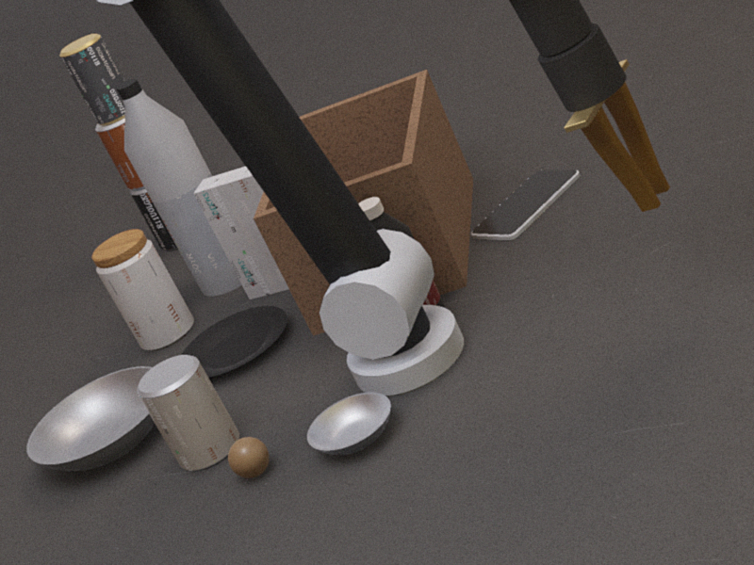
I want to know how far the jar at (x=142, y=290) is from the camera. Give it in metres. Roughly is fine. 1.7m
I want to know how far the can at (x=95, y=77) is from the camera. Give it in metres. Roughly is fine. 1.9m
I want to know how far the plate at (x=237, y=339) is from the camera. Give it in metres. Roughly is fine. 1.7m
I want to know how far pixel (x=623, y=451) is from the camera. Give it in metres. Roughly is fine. 1.2m
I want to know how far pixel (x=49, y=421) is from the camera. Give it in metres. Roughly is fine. 1.6m
